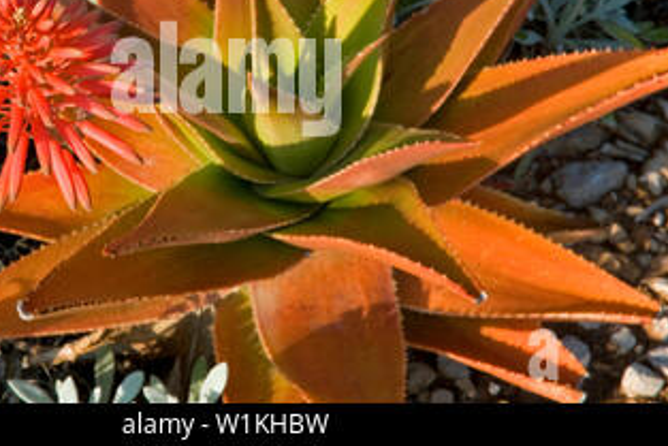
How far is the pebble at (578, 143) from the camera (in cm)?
91.4
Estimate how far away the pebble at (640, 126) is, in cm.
91.9
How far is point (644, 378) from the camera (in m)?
0.798
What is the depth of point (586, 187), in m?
0.891
